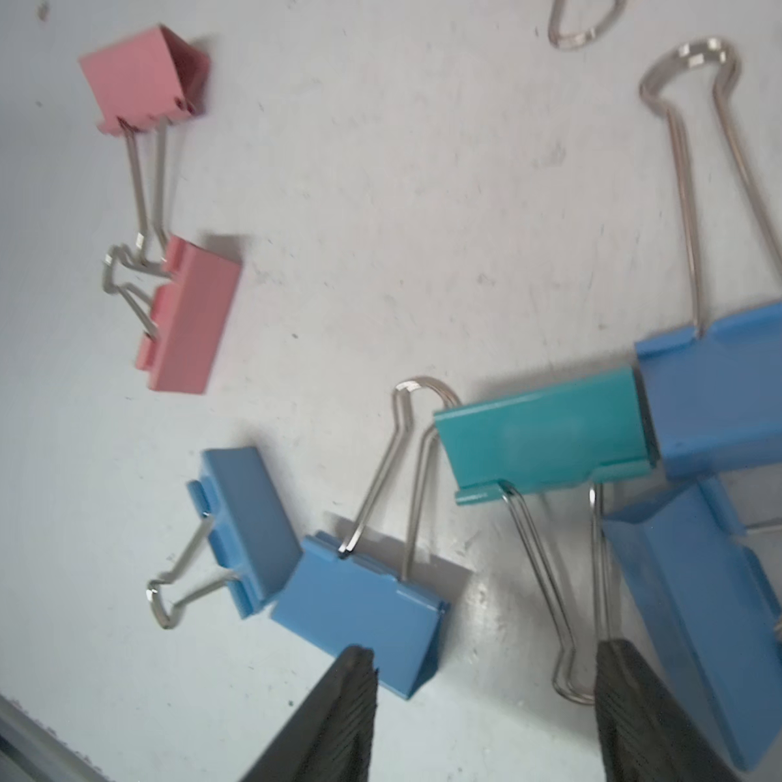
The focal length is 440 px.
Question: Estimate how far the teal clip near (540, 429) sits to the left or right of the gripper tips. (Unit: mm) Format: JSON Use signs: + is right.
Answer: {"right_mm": 17}

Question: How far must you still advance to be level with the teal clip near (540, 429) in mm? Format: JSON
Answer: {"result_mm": 29}

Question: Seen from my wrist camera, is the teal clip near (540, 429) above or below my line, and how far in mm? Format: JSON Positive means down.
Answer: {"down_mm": -37}

